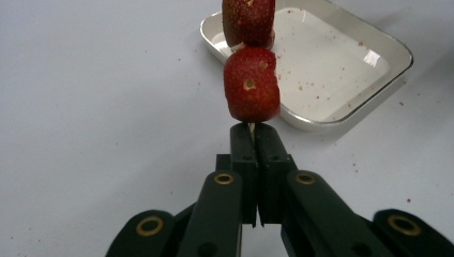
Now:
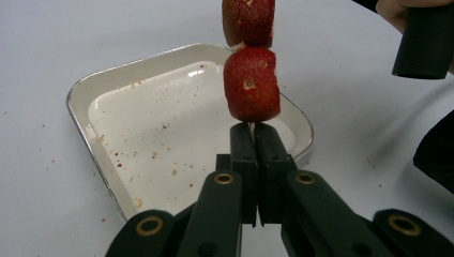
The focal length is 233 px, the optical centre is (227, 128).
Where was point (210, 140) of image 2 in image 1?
[319, 66]
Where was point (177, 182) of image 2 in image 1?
[305, 95]
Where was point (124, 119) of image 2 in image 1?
hidden
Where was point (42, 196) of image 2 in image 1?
[203, 107]
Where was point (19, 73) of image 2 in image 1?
[140, 22]
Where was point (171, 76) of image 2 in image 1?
hidden
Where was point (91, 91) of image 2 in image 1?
[210, 31]
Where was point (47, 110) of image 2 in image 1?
[176, 49]
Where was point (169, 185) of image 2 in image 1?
[300, 98]
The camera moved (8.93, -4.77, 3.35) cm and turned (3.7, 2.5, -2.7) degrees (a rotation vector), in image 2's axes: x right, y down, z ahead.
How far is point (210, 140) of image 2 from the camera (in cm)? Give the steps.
Match in image 1: (319, 66)
Lens distortion: small
Without the rotation = (319, 66) rotated by (-3.7, -2.5, 2.7) degrees = (309, 87)
Disparity in x = 309 - 210 = 99 px
Pixels from centre = 309 - 227 = 82 px
Depth = (focal length * move right - pixels from centre * move ahead) / disparity = (233 * 8.93 - 82 * 3.35) / 99 = (2080.69 - 274.7) / 99 = 1805.99 / 99 = 18.2 cm
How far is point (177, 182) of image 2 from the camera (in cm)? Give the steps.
Match in image 1: (305, 95)
Lens distortion: small
Without the rotation = (305, 95) rotated by (-3.7, -2.5, 2.7) degrees = (294, 114)
Disparity in x = 294 - 177 = 117 px
Pixels from centre = 294 - 227 = 67 px
Depth = (focal length * move right - pixels from centre * move ahead) / disparity = (233 * 8.93 - 67 * 3.35) / 117 = (2080.69 - 224.45) / 117 = 1856.24 / 117 = 15.9 cm
